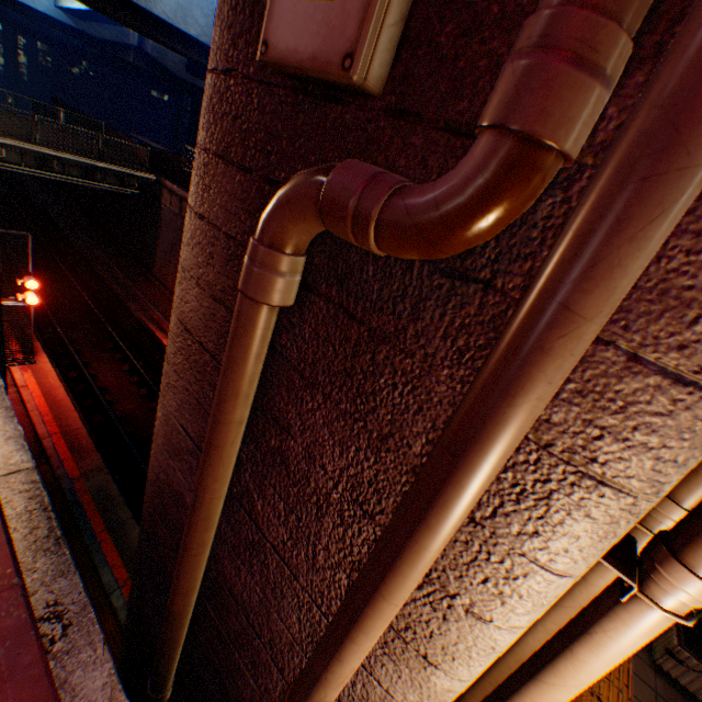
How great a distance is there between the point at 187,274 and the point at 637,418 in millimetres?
2585

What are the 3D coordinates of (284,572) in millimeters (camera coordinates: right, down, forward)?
(-409, 1363, 2164)

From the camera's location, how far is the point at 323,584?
1.95 metres

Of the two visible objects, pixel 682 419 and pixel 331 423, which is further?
pixel 331 423

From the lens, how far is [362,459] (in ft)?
5.43

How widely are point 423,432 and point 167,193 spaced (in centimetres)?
2417

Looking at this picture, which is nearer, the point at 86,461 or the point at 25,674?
the point at 25,674

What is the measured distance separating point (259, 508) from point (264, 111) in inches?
89.9

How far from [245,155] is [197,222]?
2.03ft

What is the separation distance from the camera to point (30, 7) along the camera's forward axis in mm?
28875

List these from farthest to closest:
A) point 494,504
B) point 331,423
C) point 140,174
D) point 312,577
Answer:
point 140,174, point 312,577, point 331,423, point 494,504

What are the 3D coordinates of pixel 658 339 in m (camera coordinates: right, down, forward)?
(0.84, -0.03, 0.96)

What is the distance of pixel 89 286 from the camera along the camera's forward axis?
22.2m

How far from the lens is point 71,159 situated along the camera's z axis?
1780 cm

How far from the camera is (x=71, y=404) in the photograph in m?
12.2

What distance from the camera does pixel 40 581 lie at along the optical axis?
276 cm

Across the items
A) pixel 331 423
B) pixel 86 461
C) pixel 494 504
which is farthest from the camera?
pixel 86 461

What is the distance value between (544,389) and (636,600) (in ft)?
4.15

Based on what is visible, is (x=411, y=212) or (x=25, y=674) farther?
(x=25, y=674)

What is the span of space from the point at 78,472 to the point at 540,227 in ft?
42.7

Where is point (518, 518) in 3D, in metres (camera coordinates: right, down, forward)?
(0.60, 0.60, 1.25)

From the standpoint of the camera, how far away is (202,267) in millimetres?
2334

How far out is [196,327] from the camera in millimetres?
2475
